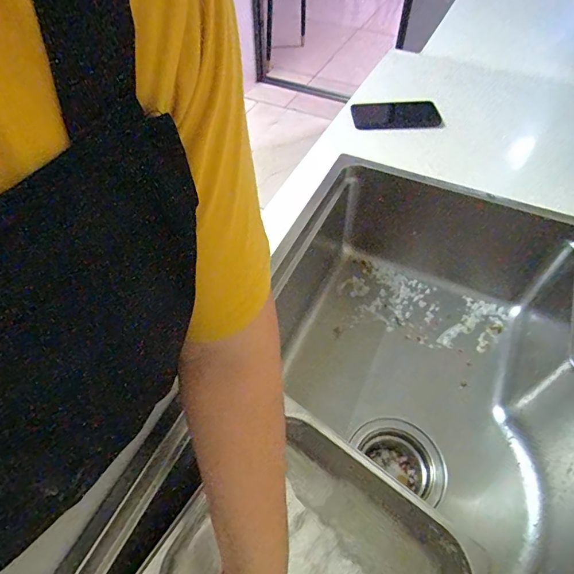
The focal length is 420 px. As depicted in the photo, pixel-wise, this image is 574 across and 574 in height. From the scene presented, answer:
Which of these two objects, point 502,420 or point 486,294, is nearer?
point 502,420

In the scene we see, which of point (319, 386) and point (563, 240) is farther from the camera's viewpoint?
point (319, 386)

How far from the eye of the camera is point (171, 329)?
251 millimetres

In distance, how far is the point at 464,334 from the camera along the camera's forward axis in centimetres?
73.6

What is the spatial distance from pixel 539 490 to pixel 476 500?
8.5 centimetres

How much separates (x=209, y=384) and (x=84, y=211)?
6.32 inches

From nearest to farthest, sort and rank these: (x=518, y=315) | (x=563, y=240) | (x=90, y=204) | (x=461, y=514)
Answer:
(x=90, y=204) < (x=461, y=514) < (x=563, y=240) < (x=518, y=315)

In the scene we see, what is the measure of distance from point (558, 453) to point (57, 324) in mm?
604

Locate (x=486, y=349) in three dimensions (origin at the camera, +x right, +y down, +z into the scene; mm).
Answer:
(342, 108, 722)

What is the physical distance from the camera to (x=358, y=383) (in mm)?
743

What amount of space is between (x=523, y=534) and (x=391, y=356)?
30.1 centimetres

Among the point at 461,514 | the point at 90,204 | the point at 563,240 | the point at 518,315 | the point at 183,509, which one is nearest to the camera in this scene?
the point at 90,204

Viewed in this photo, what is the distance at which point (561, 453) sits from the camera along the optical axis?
1.774 feet

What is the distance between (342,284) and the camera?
2.609 ft

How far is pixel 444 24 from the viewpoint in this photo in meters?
1.401

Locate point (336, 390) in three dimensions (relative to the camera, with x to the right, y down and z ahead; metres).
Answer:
(0.090, 0.187, 0.763)

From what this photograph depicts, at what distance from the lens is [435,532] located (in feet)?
1.660

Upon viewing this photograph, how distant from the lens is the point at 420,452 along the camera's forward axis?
0.620 metres

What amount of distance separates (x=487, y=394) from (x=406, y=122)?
0.505 metres

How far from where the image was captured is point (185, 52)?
174 millimetres

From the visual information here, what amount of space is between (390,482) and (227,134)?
1.468ft

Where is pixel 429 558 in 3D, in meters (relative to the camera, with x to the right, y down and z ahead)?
(0.170, 0.323, 0.502)

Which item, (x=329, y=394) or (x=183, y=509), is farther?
(x=329, y=394)
